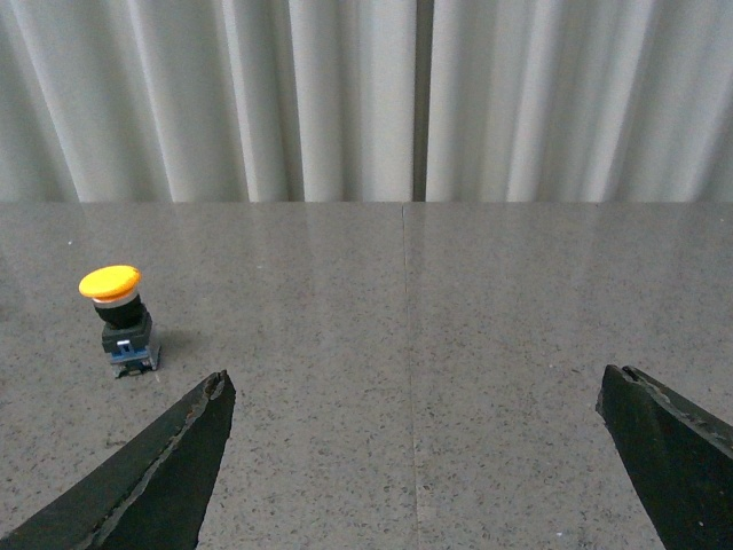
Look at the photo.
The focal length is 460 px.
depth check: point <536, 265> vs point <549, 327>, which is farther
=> Point <536, 265>.
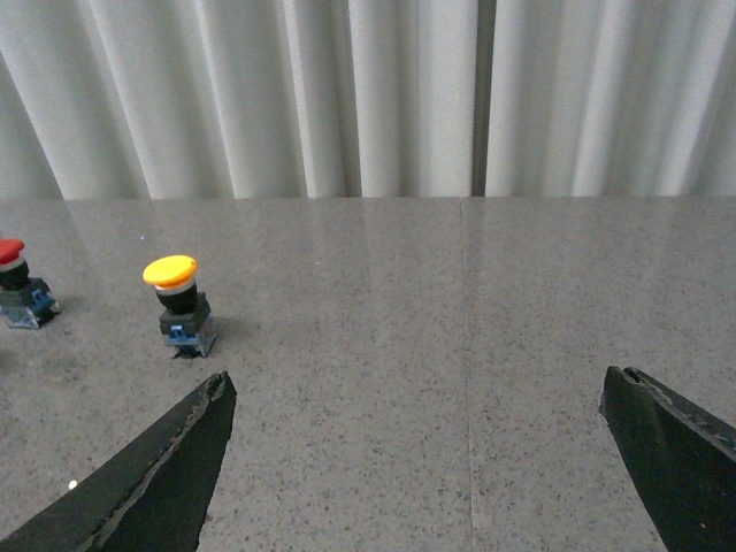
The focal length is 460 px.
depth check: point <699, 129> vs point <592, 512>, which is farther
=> Point <699, 129>.
